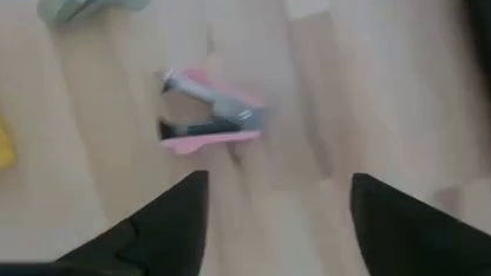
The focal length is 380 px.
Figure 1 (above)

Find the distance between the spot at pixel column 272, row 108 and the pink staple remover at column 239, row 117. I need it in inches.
Somewhere around 0.8in.
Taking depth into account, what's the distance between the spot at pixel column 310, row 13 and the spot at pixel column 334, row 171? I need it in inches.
It comes to 3.5in.
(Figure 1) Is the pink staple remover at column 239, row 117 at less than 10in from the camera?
yep
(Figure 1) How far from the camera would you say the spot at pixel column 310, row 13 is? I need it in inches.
The depth is 8.3in.
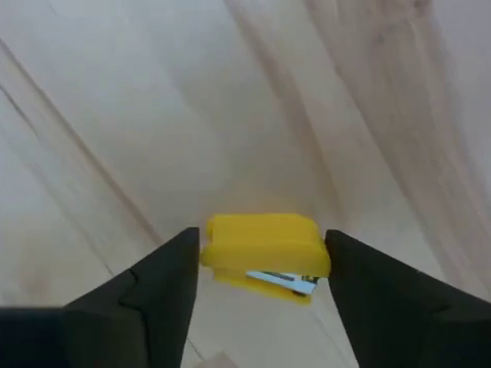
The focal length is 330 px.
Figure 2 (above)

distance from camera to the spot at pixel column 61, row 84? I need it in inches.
I'd say 3.6in.
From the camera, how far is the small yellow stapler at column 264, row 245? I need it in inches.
Roughly 3.5in.
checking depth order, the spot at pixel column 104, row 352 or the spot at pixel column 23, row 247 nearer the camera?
The spot at pixel column 104, row 352 is in front.
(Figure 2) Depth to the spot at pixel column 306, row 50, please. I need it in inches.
3.7in, roughly.
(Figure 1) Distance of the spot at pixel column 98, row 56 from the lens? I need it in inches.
8.4in from the camera.
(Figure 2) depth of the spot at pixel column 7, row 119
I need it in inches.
The depth is 3.7in.
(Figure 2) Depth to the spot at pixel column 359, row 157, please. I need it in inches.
I'd estimate 4.1in.
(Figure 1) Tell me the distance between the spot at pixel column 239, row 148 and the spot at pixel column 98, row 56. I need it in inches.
The distance is about 3.7in.
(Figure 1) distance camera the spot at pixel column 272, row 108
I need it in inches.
8.4in from the camera.
